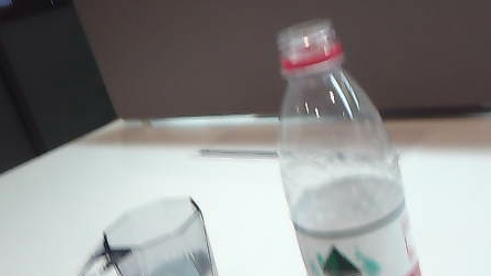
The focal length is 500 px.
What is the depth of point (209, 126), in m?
1.047
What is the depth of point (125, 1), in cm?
101.5
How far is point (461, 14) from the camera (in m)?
0.618
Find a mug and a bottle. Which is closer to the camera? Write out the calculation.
Mug: pixel (163, 273), depth ~ 37.0 cm
Bottle: pixel (356, 226), depth ~ 24.9 cm
Depths: 24.9 < 37.0
Closer to the camera: bottle
